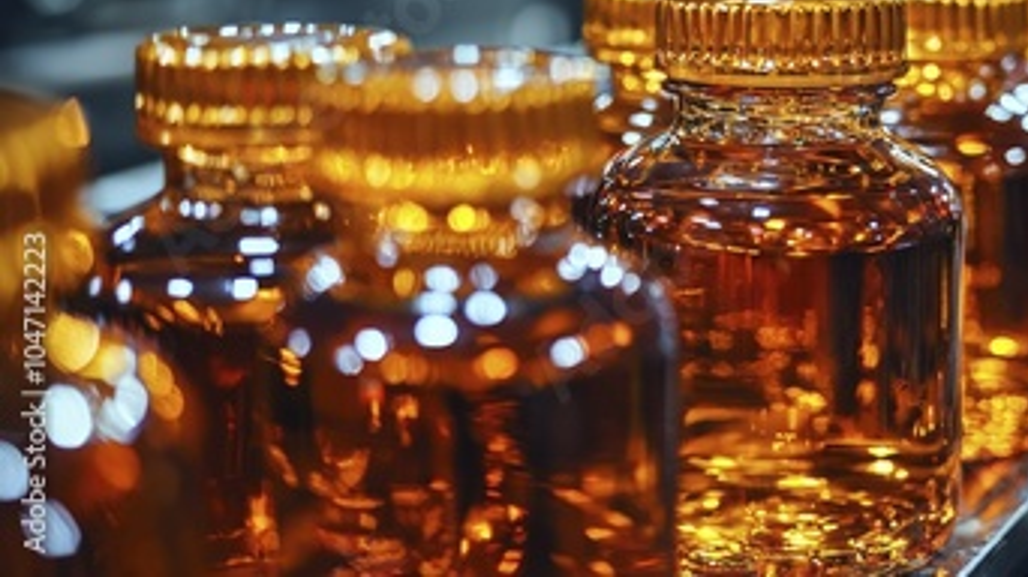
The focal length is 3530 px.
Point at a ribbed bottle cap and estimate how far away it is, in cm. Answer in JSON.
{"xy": [458, 127], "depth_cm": 49.6}
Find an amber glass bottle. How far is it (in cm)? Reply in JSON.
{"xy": [993, 202], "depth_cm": 69.7}
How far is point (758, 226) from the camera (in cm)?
59.3
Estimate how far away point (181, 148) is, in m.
0.550
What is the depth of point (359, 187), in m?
0.503
